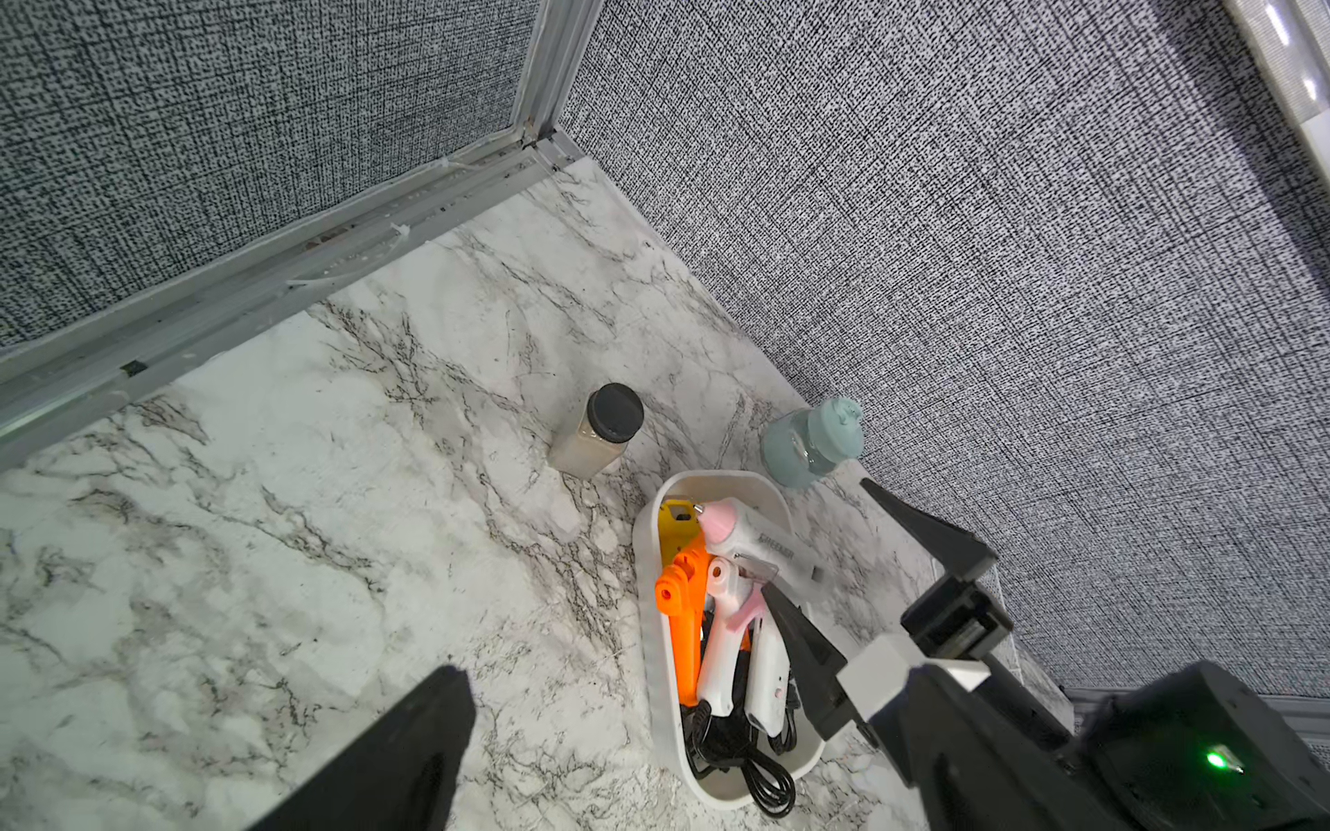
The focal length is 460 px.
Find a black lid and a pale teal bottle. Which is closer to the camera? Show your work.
Black lid: pixel (612, 405), depth ≈ 35.1 cm
Pale teal bottle: pixel (810, 440), depth ≈ 50.4 cm
Compare the depths: 35.1 < 50.4
Answer: black lid
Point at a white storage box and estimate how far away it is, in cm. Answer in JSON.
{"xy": [704, 486], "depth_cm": 44.6}
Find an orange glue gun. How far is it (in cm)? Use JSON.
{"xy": [681, 586], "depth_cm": 34.0}
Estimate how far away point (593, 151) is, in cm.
59.1
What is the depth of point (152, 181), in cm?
29.5
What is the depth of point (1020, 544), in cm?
66.8
